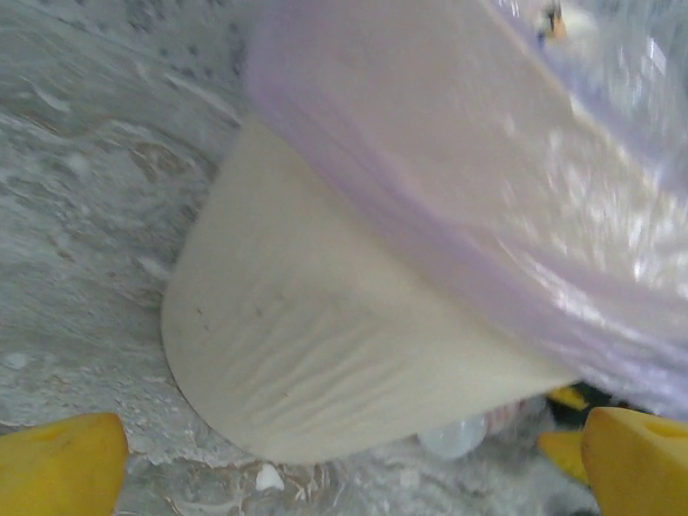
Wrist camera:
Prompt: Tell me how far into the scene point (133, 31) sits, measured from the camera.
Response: It's about 49cm away.

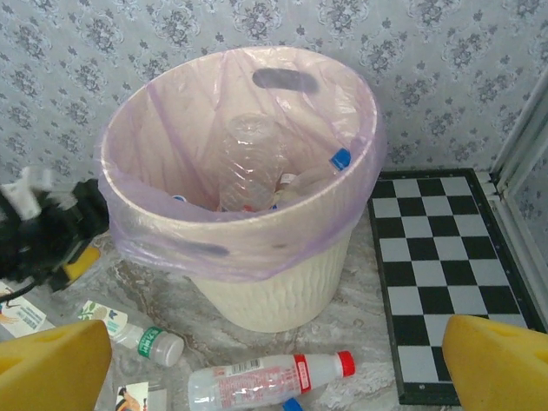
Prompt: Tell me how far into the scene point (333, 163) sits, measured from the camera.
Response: It's about 36cm away.

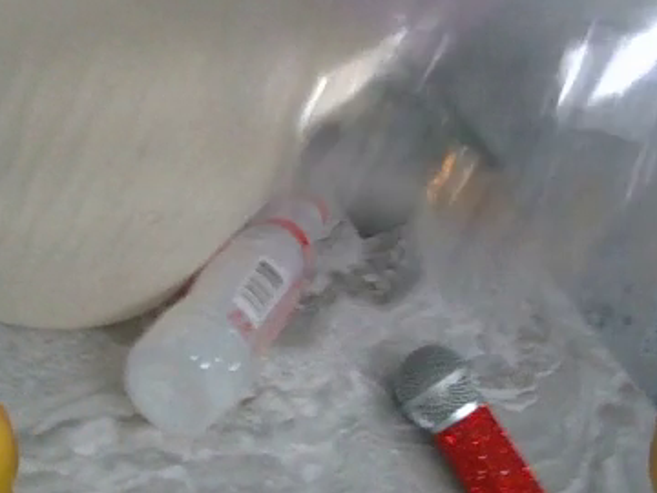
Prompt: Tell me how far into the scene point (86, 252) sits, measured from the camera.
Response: It's about 31cm away.

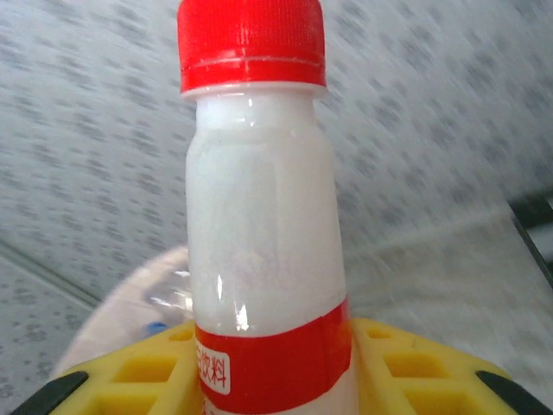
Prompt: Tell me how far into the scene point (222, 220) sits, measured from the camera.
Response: It's about 6cm away.

